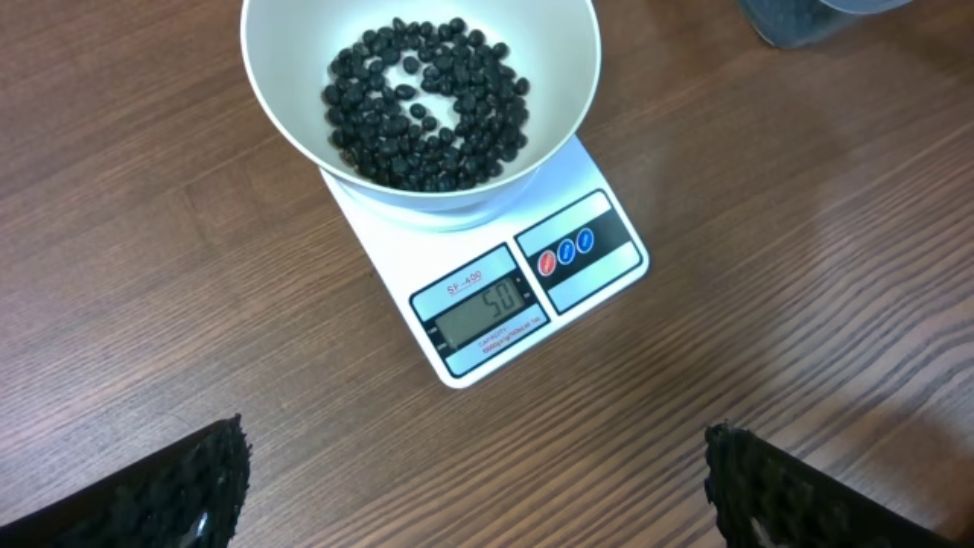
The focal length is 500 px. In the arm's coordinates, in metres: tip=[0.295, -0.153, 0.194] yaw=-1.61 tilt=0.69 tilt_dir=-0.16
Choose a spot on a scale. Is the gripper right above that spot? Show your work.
Scale: pixel (498, 268)
Spot straight below the gripper: (451, 409)
Gap right in the image ~ 0.025 m
Gap up in the image ~ 0.082 m
Image right, in the arm's axes = (cos(yaw), sin(yaw)) = (cos(-1.61), sin(-1.61)) = (-0.039, -0.999)
Image up, in the arm's axes = (-sin(yaw), cos(yaw)) = (0.999, -0.039)
Move = gap right * image right + gap up * image up = 0.025 * (-0.039, -0.999) + 0.082 * (0.999, -0.039) = (0.081, -0.028) m
Goal = tip + move = (0.295, -0.153) + (0.081, -0.028) = (0.376, -0.181) m
Length of the move = sqrt(0.081**2 + (-0.028)**2) = 0.086 m
Lined up (within 0.02 m)? 0.086 >= 0.02, so no
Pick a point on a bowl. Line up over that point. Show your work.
Bowl: pixel (296, 31)
Spot straight below the gripper: (451, 409)
Gap right in the image ~ -0.089 m
Gap up in the image ~ 0.192 m
Image right, in the arm's axes = (cos(yaw), sin(yaw)) = (cos(-1.61), sin(-1.61)) = (-0.039, -0.999)
Image up, in the arm's axes = (-sin(yaw), cos(yaw)) = (0.999, -0.039)
Move = gap right * image right + gap up * image up = -0.089 * (-0.039, -0.999) + 0.192 * (0.999, -0.039) = (0.195, 0.081) m
Goal = tip + move = (0.295, -0.153) + (0.195, 0.081) = (0.490, -0.072) m
Length of the move = sqrt(0.195**2 + 0.081**2) = 0.211 m
Lined up already (within 0.02 m)? 0.211 >= 0.02, so no
